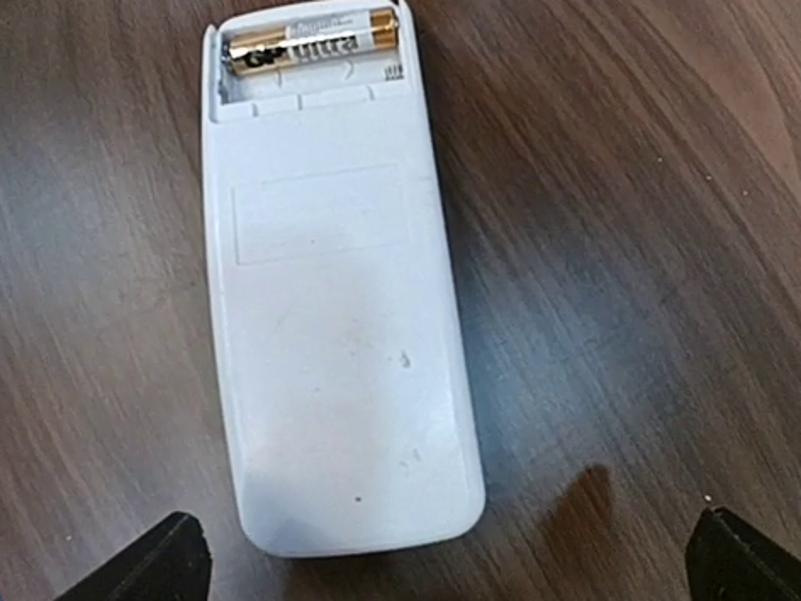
Q: Does the small white rectangular remote control lie to the right of the gripper in the frame?
A: no
Q: Considering only down and up in the image, which one backs the gripper off from the small white rectangular remote control?
A: down
